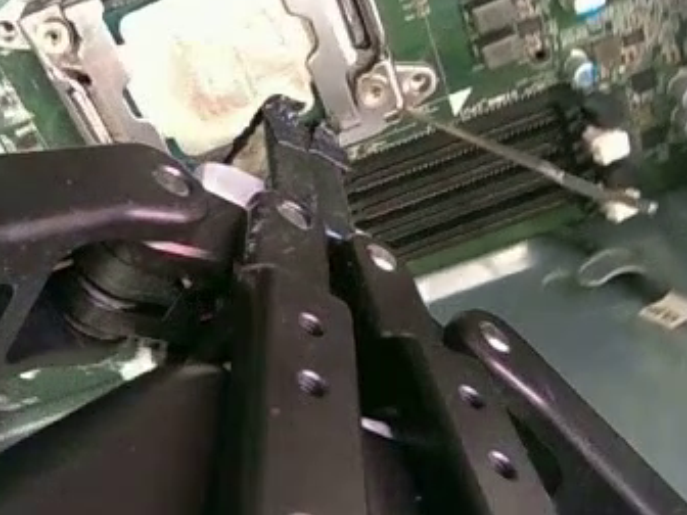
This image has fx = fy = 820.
Give me the depth of the thin metal locking lever at (569, 180).
A: 23.7 centimeters
B: 39.1 centimeters
=> A
Pixel (33, 462) is how far from the camera?
A: 2.4 centimeters
B: 4.0 centimeters
C: 6.5 centimeters
=> C
Pixel (673, 334) is how far from the camera?
A: 80.2 centimeters
B: 52.0 centimeters
C: 33.8 centimeters
D: 21.9 centimeters
=> D
does pixel (182, 137) sit closer to the lens than pixel (516, 209) does
A: No
B: Yes
=> B
